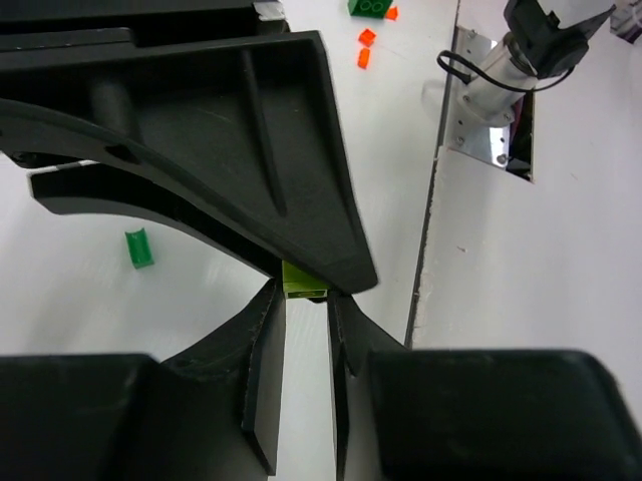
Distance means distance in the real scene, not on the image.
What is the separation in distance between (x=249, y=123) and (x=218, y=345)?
6.9 centimetres

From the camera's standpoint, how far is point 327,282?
0.123 m

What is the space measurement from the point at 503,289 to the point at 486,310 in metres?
0.035

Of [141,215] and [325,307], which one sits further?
[325,307]

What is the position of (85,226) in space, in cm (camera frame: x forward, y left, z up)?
(32.8, 20.1, 1.2)

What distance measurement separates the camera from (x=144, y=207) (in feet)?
0.470

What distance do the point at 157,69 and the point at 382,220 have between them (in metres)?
0.325

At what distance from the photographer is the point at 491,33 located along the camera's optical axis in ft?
1.805

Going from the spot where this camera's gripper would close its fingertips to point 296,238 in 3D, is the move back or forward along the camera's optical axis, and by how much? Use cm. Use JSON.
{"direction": "back", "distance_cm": 3.0}

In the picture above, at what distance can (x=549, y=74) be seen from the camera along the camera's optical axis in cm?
39.6

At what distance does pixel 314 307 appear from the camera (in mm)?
363

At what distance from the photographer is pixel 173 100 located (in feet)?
0.378

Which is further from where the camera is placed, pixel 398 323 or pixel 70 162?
pixel 398 323

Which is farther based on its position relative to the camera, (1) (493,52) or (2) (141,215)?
(1) (493,52)

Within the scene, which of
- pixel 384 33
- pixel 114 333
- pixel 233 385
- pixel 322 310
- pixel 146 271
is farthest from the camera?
pixel 384 33

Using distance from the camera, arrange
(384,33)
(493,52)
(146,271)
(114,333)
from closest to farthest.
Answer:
1. (114,333)
2. (146,271)
3. (493,52)
4. (384,33)

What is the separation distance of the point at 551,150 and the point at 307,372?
0.426 meters

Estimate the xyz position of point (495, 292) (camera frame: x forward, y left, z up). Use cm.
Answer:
(42.0, -18.3, -5.5)

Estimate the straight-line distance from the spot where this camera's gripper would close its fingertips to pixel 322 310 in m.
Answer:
0.220

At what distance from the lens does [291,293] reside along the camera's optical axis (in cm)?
13.5

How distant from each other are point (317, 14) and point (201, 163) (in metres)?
0.441

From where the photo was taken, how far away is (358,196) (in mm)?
412

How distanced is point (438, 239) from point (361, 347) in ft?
1.173

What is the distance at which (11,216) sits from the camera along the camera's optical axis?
31.4 cm

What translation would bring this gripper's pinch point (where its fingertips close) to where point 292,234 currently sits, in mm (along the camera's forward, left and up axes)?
(-30, 3, 20)

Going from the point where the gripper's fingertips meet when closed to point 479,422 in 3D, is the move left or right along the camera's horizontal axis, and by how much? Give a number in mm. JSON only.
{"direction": "right", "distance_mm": 19}

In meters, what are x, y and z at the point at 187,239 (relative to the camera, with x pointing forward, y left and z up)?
(0.349, 0.122, 0.001)
